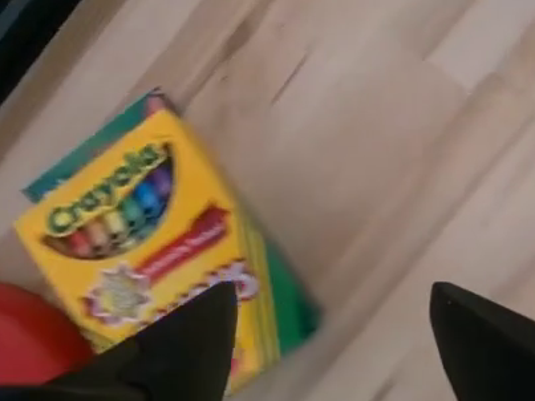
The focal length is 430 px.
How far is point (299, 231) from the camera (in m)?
0.177
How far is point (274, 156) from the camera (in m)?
0.178
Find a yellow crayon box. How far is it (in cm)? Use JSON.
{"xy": [157, 252], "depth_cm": 15.1}
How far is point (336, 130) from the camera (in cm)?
17.7
